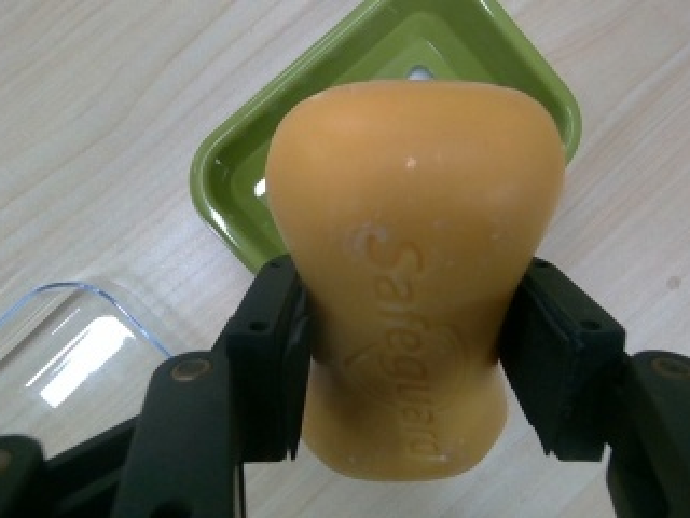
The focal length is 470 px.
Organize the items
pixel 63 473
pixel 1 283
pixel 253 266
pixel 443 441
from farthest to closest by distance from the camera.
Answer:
pixel 1 283, pixel 253 266, pixel 443 441, pixel 63 473

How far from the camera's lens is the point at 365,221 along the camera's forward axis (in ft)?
0.235

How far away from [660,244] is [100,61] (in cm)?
25.5

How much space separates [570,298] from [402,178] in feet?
0.122

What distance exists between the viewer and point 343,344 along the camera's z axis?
8.6 cm

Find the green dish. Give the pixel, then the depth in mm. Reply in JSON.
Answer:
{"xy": [229, 182], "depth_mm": 179}

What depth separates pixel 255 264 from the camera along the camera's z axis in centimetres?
16.3

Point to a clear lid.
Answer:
(35, 348)

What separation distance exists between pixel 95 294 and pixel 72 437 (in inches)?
2.33

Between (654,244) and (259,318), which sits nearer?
(259,318)

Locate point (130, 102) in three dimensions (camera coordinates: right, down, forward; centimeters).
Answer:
(-8.7, -6.3, 19.1)

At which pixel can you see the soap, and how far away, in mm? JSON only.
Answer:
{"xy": [415, 273], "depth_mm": 75}

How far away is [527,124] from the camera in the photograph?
0.239ft

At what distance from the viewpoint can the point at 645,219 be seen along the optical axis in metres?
0.209

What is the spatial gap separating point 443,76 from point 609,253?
0.358 feet

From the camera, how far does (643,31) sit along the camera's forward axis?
8.09 inches

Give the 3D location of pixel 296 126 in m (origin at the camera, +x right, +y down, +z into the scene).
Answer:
(-0.008, -0.021, 0.076)

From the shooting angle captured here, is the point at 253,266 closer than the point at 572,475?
Yes

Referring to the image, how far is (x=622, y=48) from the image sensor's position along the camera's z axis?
0.205 metres

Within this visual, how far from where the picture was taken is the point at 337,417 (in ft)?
0.306
